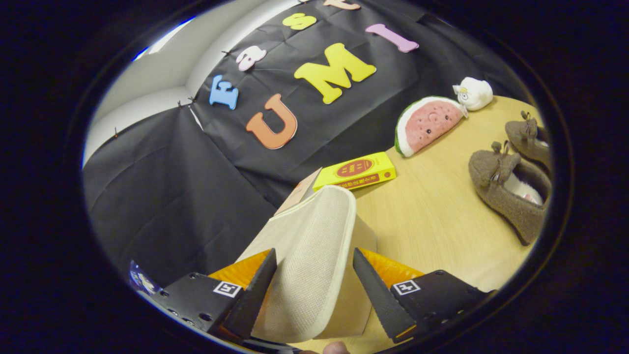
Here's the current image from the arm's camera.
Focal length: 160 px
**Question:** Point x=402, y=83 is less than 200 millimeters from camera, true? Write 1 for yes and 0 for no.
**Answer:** 0

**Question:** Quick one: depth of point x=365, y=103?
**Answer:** Approx. 683 millimeters.

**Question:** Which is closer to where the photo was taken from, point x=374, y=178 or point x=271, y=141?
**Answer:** Point x=374, y=178.

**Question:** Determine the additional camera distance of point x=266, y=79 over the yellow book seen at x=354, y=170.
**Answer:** Approx. 225 millimeters.

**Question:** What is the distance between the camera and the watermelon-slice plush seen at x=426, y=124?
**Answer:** Approx. 382 millimeters.

